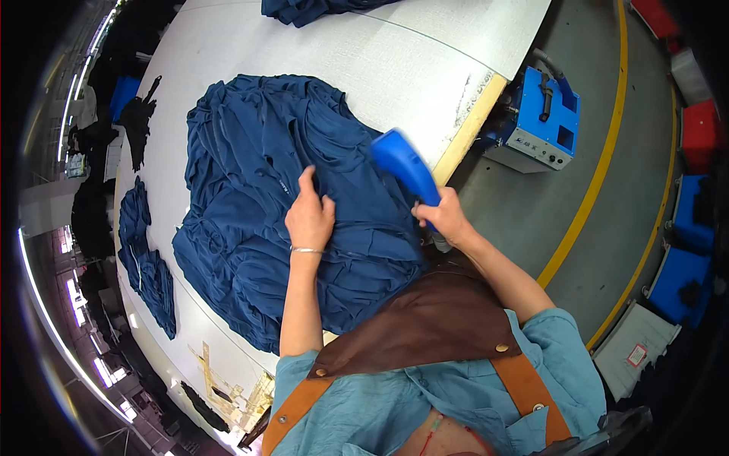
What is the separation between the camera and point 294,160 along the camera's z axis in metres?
0.398

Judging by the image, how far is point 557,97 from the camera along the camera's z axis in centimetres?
57.1

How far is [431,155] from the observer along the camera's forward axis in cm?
47.2

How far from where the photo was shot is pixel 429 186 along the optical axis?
1.184 ft

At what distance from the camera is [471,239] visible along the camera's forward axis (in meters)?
0.356

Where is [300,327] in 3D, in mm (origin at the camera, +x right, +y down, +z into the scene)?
(-123, 171, 334)

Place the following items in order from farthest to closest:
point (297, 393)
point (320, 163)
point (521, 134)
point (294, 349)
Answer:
point (521, 134) > point (320, 163) > point (294, 349) > point (297, 393)

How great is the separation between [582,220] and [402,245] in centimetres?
141.8

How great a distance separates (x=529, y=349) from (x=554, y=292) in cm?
146.5

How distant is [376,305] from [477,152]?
0.947 metres

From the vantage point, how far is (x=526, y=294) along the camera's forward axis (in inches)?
12.30

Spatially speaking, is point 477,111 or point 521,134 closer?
point 477,111

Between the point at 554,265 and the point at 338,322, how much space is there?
4.608ft

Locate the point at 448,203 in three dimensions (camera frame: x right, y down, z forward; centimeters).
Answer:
(11.6, -2.9, 36.9)

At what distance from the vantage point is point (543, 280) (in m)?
1.217

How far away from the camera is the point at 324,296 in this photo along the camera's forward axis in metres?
0.417

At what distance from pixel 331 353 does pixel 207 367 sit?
127.4 centimetres

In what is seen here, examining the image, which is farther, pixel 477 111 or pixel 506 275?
pixel 477 111

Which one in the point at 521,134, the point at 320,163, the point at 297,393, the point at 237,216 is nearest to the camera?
the point at 297,393

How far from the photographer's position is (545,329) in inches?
9.63

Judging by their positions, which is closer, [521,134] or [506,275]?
[506,275]

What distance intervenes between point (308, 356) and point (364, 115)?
49.0 centimetres

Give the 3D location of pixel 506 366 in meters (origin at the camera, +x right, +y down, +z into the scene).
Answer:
(0.130, 0.145, 0.175)
